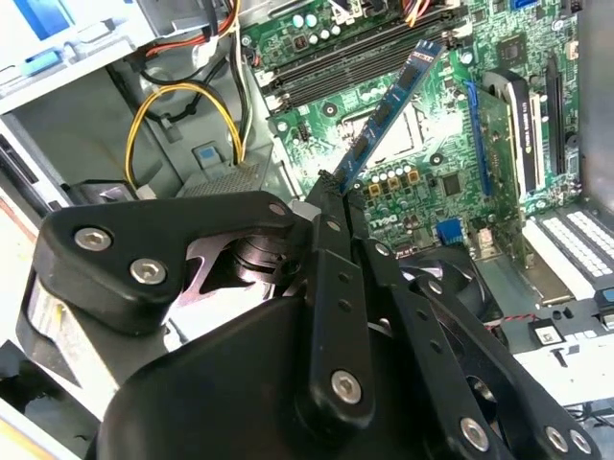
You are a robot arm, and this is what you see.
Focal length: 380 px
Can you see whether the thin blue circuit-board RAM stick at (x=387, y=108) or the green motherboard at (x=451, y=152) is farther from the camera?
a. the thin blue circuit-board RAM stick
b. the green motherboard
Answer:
b
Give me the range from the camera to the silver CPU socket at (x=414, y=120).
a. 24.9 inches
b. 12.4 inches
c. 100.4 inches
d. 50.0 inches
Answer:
b
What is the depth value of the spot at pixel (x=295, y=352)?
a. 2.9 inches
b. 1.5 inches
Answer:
a
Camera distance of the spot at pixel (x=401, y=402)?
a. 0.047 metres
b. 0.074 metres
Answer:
b
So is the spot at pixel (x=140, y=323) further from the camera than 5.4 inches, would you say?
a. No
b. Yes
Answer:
a
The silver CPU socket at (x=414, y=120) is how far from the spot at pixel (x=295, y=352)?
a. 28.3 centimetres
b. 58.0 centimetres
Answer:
a
